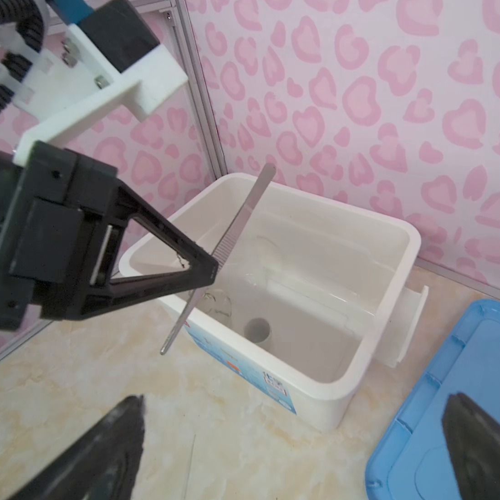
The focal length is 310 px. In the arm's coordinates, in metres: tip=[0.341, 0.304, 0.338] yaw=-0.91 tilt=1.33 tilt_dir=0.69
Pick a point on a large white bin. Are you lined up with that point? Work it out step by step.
Large white bin: pixel (314, 271)
Spot straight below the gripper: below the picture
Error right in the picture ≈ 0.011 m
Error up in the picture ≈ 0.321 m
Picture right, in the arm's axes = (cos(yaw), sin(yaw)) = (cos(-0.91), sin(-0.91)) = (0.614, -0.790)
Picture up, in the arm's axes = (-sin(yaw), cos(yaw)) = (0.790, 0.614)
Move = error right × picture right + error up × picture up = 0.011 × (0.614, -0.790) + 0.321 × (0.790, 0.614) = (0.260, 0.188) m
Goal = tip + move = (0.341, 0.304) + (0.260, 0.188) = (0.601, 0.492) m
Distance to move = √(0.260² + 0.188²) = 0.321 m
Lined up (within 0.02 m)? 0.321 ≥ 0.02, so no
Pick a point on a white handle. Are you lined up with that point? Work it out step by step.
White handle: pixel (396, 337)
Spot straight below the gripper: below the picture
Error right in the picture ≈ 0.088 m
Error up in the picture ≈ 0.131 m
Picture right, in the arm's axes = (cos(yaw), sin(yaw)) = (cos(-0.91), sin(-0.91)) = (0.614, -0.790)
Picture up, in the arm's axes = (-sin(yaw), cos(yaw)) = (0.790, 0.614)
Move = error right × picture right + error up × picture up = 0.088 × (0.614, -0.790) + 0.131 × (0.790, 0.614) = (0.158, 0.011) m
Goal = tip + move = (0.341, 0.304) + (0.158, 0.011) = (0.499, 0.315) m
Distance to move = √(0.158² + 0.011²) = 0.158 m
Lined up (within 0.02 m)? 0.158 ≥ 0.02, so no
